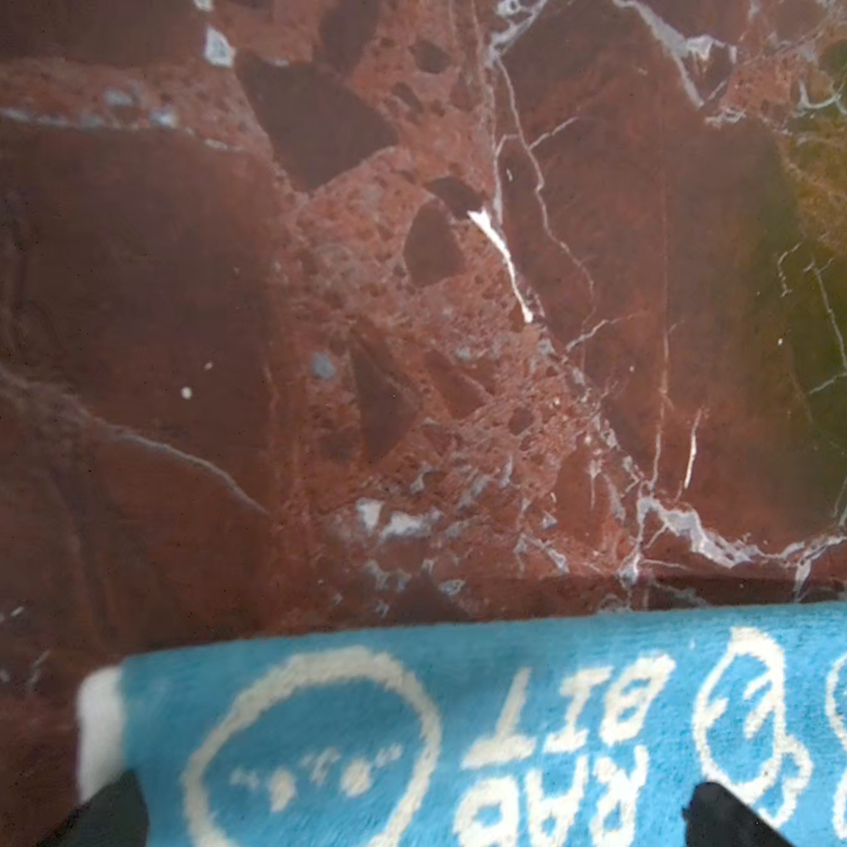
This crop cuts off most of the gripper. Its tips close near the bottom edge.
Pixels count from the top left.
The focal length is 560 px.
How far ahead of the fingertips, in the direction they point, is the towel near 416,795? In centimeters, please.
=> 2 centimeters or so.
